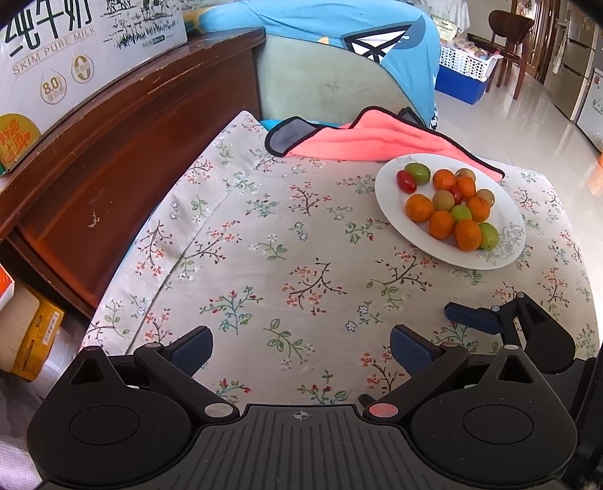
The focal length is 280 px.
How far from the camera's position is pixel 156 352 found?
8.6 centimetres

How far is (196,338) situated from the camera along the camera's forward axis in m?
0.119

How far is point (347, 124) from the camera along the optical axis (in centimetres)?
41.5

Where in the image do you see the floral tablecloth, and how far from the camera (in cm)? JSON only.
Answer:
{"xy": [264, 245], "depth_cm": 28.4}

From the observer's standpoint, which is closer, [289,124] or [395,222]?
[395,222]

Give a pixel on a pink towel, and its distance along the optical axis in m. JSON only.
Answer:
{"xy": [377, 141], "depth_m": 0.368}

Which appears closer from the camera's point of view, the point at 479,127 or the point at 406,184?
the point at 406,184

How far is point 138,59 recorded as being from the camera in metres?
0.227

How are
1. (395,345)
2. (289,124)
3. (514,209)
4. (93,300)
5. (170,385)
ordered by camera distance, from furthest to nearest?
1. (289,124)
2. (514,209)
3. (93,300)
4. (395,345)
5. (170,385)

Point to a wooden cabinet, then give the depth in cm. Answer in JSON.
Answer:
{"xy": [113, 151], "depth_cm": 21.4}

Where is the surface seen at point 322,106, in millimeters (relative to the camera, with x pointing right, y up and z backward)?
(36, 277, -450)

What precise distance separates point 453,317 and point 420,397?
0.601 feet

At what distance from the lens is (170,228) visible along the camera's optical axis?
27.9cm

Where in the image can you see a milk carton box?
[75, 45]

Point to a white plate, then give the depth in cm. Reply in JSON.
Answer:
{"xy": [388, 200], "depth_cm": 30.4}

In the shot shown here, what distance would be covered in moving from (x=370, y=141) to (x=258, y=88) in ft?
0.829

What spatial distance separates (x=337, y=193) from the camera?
33.2cm

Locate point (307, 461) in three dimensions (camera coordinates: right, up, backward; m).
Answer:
(0.001, -0.039, -0.045)

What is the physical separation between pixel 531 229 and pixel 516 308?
0.665 feet

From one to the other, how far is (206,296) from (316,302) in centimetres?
10.3

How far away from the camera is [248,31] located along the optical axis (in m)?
0.327

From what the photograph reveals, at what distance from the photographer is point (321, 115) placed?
0.466 meters
